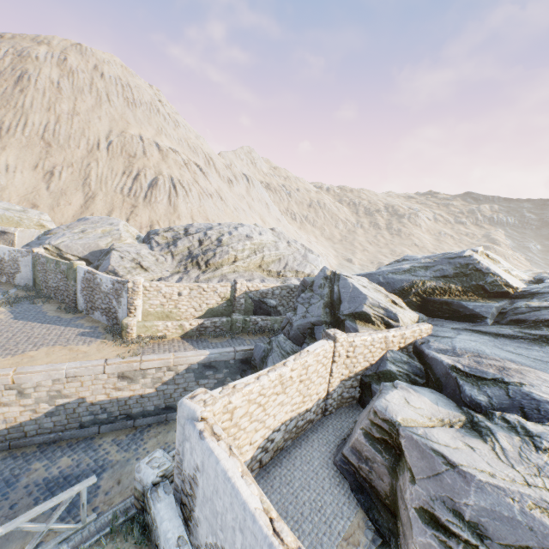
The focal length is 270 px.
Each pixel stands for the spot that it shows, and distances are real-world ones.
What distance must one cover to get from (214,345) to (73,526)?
9.69m

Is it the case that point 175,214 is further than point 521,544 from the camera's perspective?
Yes

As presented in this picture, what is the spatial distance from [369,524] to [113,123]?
78084 millimetres

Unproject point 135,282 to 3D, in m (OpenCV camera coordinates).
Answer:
(-7.55, 0.44, 14.95)

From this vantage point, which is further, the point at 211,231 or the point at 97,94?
the point at 97,94

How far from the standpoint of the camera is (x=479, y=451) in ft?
19.2

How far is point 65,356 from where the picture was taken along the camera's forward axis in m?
12.6

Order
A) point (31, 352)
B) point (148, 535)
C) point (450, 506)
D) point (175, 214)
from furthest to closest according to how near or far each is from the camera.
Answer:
point (175, 214) → point (31, 352) → point (148, 535) → point (450, 506)

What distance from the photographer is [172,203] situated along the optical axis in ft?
164

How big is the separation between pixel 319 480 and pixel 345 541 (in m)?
1.53

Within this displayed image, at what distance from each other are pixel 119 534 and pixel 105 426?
8217 millimetres

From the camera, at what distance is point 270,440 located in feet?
26.3

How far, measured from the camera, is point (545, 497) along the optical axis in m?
4.40

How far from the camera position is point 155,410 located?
1364cm

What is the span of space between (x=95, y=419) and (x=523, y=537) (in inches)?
585

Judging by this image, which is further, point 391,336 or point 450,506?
point 391,336

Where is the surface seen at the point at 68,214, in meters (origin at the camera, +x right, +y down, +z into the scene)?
(-31.12, -9.12, 41.41)

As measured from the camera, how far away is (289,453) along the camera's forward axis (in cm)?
859

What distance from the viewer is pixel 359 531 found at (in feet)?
21.5

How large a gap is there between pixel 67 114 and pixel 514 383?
77264 mm

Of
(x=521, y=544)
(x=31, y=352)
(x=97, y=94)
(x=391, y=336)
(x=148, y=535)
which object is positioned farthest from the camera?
(x=97, y=94)

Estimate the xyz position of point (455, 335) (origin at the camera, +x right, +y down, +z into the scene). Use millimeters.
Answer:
(8300, 2819, 12617)

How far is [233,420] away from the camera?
21.3 ft
